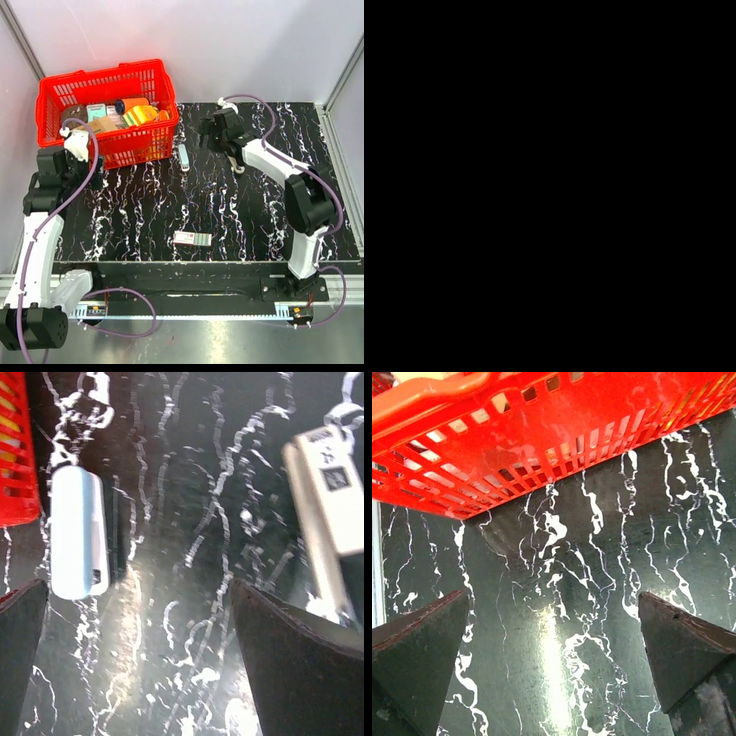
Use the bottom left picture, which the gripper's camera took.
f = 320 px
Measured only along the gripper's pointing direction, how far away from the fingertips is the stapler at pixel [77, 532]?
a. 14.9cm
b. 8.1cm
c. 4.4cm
b.
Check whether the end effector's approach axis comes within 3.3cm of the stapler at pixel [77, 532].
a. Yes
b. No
b.
